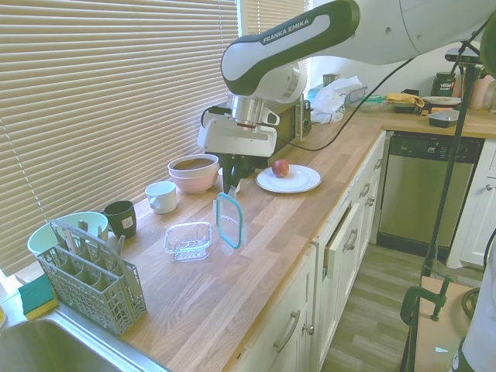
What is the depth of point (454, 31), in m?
0.38
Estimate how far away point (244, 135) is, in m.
0.70
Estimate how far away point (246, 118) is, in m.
0.66
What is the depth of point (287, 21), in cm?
46.8
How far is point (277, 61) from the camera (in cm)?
48.3
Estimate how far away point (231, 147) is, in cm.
68.9
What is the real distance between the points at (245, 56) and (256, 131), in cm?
22.5
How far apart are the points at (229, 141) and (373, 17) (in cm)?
36.6
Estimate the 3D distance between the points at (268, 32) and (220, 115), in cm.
21.6
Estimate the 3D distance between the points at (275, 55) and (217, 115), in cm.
21.7
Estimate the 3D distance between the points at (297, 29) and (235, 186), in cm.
38.4
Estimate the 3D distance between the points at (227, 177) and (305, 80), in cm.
28.0
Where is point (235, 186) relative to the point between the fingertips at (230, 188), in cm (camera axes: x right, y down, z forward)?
1.4, -0.6, -0.7
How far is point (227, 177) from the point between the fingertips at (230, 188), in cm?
3.2
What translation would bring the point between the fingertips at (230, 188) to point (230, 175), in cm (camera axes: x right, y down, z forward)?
0.1, -3.1, -2.6
